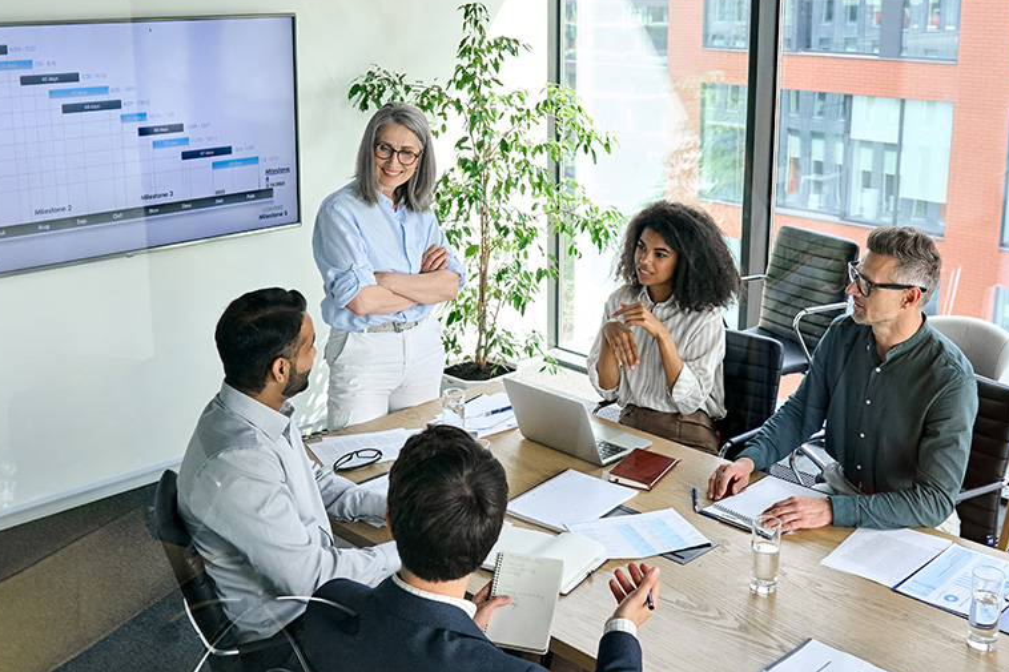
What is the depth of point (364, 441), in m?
3.033
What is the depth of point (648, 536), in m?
2.496
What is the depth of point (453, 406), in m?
3.080
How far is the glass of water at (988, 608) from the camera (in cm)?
200.8
